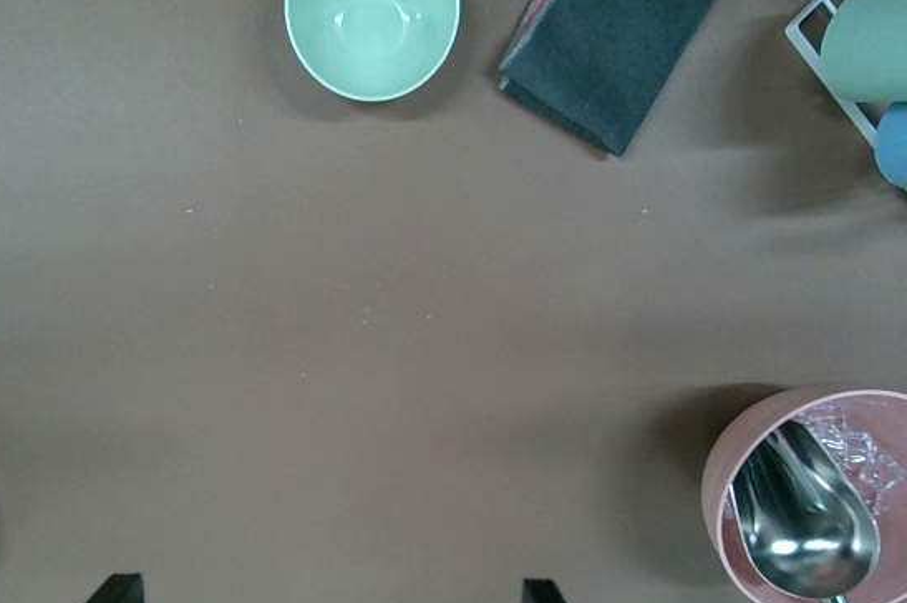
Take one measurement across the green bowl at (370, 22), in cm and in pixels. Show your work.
Physical size ~ 11.9 cm
Edge pixels: (287, 30), (456, 30)
Size in the image = 456 - 287 = 169 px
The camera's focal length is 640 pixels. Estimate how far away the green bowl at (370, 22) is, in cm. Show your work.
Distance from the camera = focal length * physical size / size in the image = 640 * 11.9 / 169 = 45.1 cm
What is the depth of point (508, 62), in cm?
46.4
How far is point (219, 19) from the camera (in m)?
0.477
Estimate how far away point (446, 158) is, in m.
0.501
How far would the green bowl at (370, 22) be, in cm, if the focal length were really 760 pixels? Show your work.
Distance from the camera = focal length * physical size / size in the image = 760 * 11.9 / 169 = 53.5 cm
